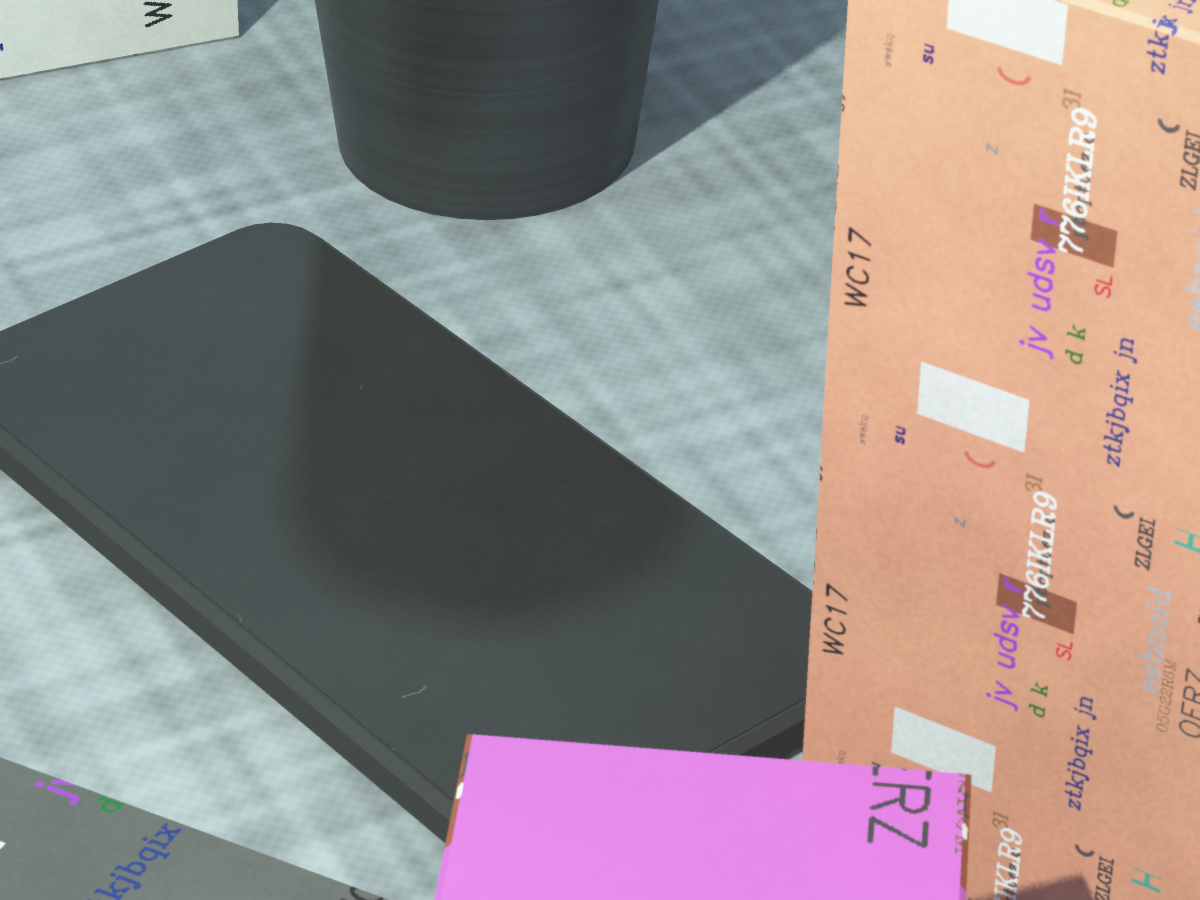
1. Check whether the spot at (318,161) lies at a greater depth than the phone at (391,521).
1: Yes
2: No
1
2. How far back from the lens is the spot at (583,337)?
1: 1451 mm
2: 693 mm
2
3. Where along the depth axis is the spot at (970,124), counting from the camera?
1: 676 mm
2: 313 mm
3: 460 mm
3
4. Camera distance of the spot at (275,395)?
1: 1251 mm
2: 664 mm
2
